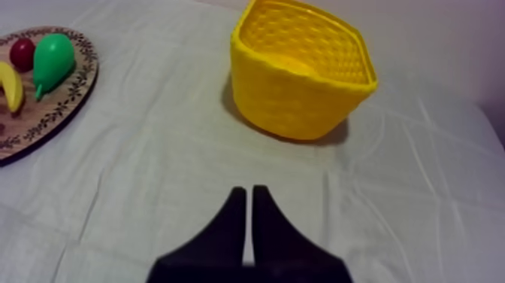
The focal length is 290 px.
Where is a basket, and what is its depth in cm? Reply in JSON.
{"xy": [303, 79], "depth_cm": 28.4}
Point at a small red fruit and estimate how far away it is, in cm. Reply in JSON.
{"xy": [23, 47], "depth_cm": 30.2}
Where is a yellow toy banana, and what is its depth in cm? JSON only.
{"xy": [14, 83], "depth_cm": 26.9}
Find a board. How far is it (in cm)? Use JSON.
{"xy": [30, 126], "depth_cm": 26.6}
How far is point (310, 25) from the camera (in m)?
0.447
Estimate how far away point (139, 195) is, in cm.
26.7
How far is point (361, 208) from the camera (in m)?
0.329
